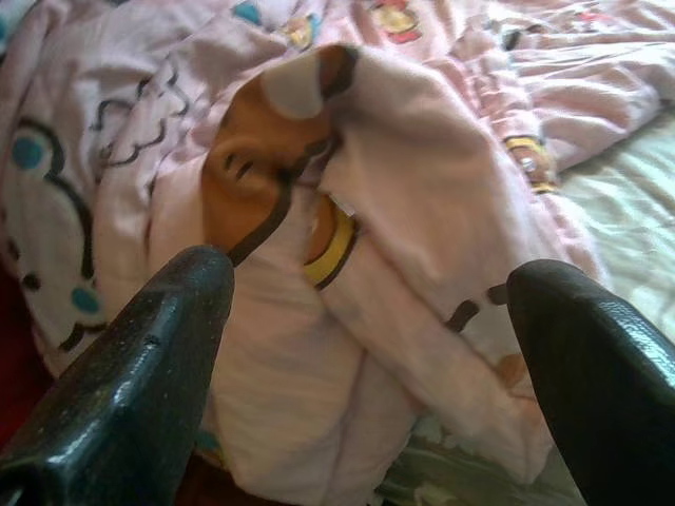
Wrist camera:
Q1. Which one's nearer, the spot at pixel 277,438 or the spot at pixel 134,201?
A1. That would be the spot at pixel 277,438.

Q2. depth check: the spot at pixel 323,208 beyond the spot at pixel 7,209?
A2. no

Q3. What's the camera's distance to the spot at pixel 419,257?
A3. Close to 23.2 cm.

